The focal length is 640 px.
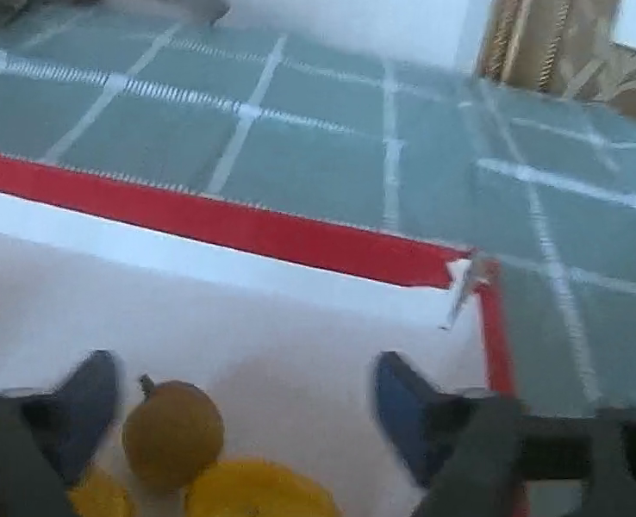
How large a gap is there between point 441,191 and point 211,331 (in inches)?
7.02

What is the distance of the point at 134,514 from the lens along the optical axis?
0.16 metres

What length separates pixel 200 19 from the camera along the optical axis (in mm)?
511

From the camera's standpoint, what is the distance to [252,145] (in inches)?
14.04

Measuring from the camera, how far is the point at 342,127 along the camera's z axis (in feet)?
1.30

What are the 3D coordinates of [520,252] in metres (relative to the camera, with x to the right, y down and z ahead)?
(0.105, -0.002, 0.321)

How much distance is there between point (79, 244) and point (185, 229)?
45 millimetres

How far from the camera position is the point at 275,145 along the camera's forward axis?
0.36 m

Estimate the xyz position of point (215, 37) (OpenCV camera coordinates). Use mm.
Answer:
(-81, -178, 492)

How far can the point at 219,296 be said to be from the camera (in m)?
0.24

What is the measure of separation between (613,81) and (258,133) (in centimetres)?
42.5

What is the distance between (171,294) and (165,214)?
0.102 ft

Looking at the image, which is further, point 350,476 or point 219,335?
point 219,335

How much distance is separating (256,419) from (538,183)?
26.4 centimetres

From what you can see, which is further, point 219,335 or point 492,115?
point 492,115

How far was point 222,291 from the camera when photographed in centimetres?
24.8

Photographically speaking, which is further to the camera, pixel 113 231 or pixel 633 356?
pixel 633 356

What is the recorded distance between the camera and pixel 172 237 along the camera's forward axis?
24.6cm

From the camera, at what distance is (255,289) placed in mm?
251

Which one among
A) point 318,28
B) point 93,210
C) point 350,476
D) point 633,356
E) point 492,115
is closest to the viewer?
point 350,476

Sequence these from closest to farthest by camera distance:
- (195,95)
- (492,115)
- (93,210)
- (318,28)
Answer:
(93,210)
(195,95)
(492,115)
(318,28)

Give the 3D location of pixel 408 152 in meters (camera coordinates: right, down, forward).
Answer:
(0.056, -0.064, 0.387)

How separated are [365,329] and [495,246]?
109 millimetres
